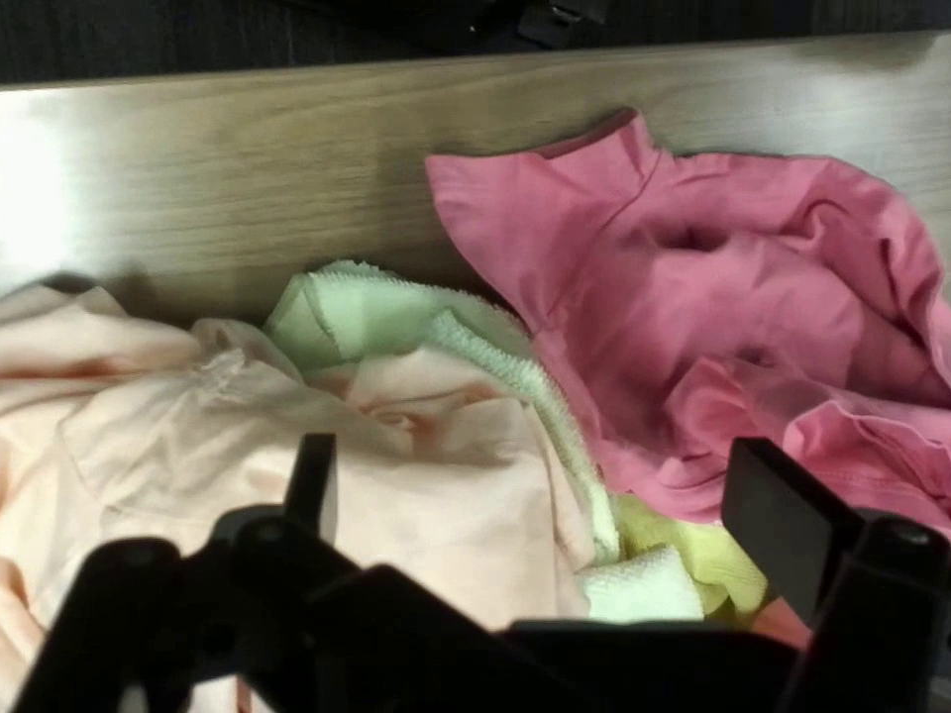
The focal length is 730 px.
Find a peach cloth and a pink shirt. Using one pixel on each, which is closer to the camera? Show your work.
Peach cloth: at (174, 436), depth ≈ 22.0 cm
Pink shirt: at (710, 307), depth ≈ 28.5 cm
Depths: 22.0 < 28.5
Closer: peach cloth
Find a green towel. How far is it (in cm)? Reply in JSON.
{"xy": [372, 312], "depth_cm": 27.5}
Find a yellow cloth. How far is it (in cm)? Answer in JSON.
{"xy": [715, 555], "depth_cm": 31.9}
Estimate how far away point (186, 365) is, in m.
0.237
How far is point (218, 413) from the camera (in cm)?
22.2
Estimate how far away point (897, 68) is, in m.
0.310
